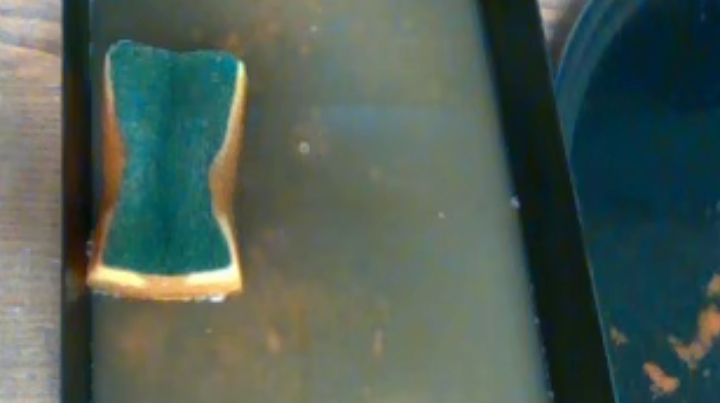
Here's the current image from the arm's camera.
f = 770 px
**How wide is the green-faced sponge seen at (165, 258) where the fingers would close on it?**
I'd estimate 46mm.

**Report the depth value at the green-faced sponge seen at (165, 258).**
Depth: 261mm.

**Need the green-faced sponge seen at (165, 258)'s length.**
91mm.

